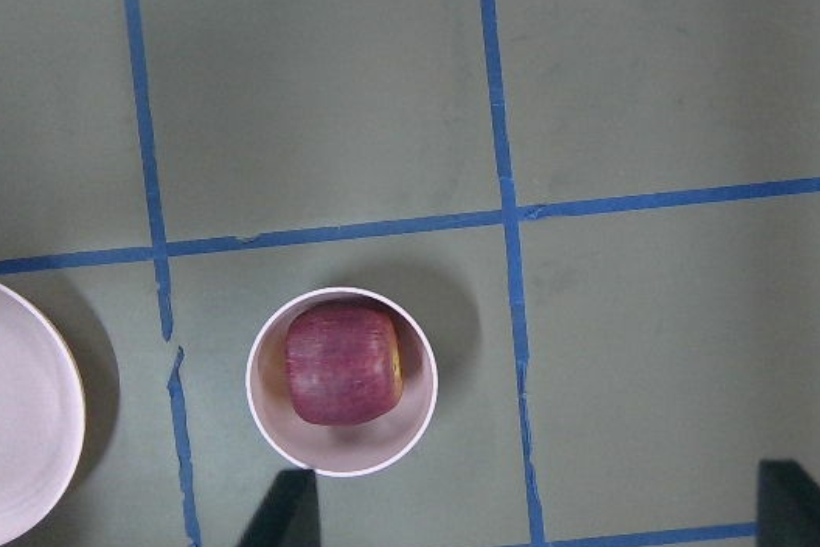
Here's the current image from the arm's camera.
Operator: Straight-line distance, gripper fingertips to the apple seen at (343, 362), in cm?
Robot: roughly 30.5 cm
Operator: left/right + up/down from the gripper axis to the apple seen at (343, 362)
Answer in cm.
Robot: left: 9.9 cm, then down: 6.0 cm
